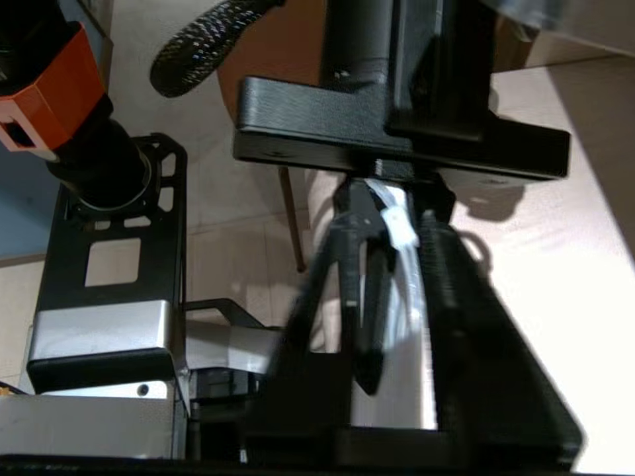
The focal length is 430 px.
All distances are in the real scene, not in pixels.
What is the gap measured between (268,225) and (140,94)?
0.722m

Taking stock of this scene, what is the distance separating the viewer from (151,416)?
1.322 feet

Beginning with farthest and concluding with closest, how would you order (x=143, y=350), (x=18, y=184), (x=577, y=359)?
(x=18, y=184), (x=143, y=350), (x=577, y=359)

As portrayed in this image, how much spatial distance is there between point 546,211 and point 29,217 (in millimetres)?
1141

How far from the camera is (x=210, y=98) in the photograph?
1447mm

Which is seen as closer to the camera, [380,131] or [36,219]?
[380,131]

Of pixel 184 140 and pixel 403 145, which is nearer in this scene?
pixel 403 145

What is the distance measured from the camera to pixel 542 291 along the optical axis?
26.9 centimetres

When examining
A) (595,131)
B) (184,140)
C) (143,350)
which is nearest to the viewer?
(595,131)

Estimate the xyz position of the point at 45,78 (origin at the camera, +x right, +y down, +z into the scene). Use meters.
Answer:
(-0.223, -0.132, 0.366)

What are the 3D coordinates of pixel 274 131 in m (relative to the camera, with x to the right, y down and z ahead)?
(-0.013, -0.034, 0.138)

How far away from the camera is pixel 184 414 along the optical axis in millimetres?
481

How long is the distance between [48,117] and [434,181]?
14.58 inches

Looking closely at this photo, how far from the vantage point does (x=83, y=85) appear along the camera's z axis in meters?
0.403

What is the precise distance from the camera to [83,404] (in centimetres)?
30.2

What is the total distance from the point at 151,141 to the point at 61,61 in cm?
21.1

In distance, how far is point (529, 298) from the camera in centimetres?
26.8

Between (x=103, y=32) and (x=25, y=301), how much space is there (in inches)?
39.45

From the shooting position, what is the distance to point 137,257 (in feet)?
1.717

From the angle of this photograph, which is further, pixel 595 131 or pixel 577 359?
pixel 595 131

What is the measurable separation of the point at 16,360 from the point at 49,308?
0.801 metres

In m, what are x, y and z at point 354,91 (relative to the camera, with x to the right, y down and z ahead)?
(0.013, -0.050, 0.143)

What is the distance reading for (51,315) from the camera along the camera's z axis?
1.573ft
